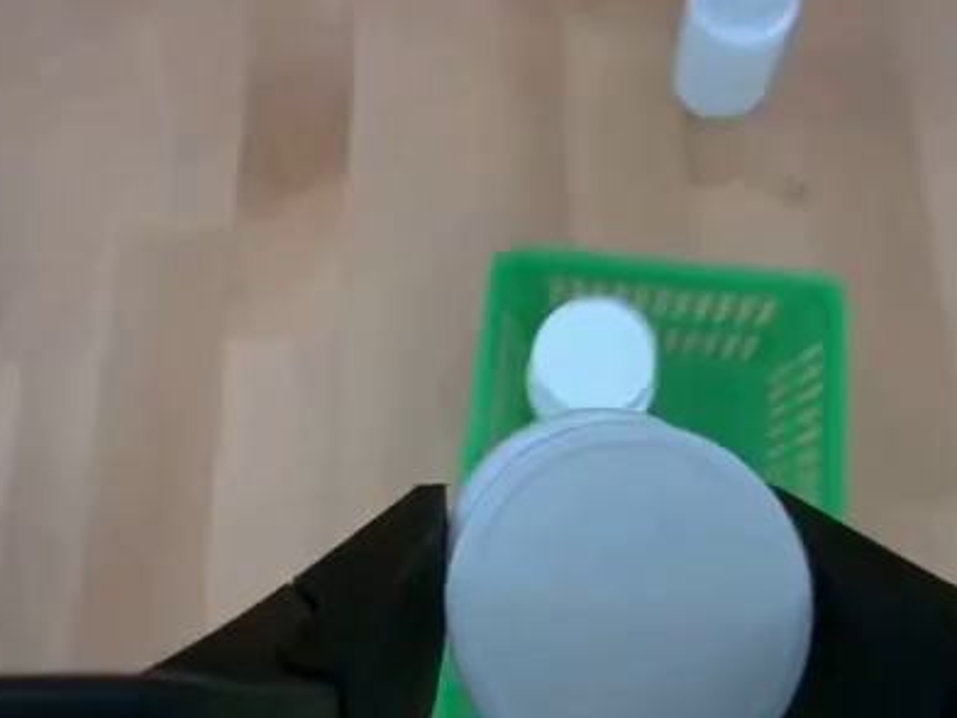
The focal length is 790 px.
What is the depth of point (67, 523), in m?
0.30
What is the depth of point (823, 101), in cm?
32.5
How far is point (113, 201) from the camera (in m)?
0.34
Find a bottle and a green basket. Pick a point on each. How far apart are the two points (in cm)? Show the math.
Bottle: at (740, 8), depth ≈ 27.2 cm
Green basket: at (745, 321), depth ≈ 26.1 cm
Offset in the image plane ≈ 10.9 cm
Depth offset = 27.2 − 26.1 = 1.1 cm
Distance = √(offset in the image plane² + depth offset²) = √(10.9² + 1.1²) = 11.0 cm
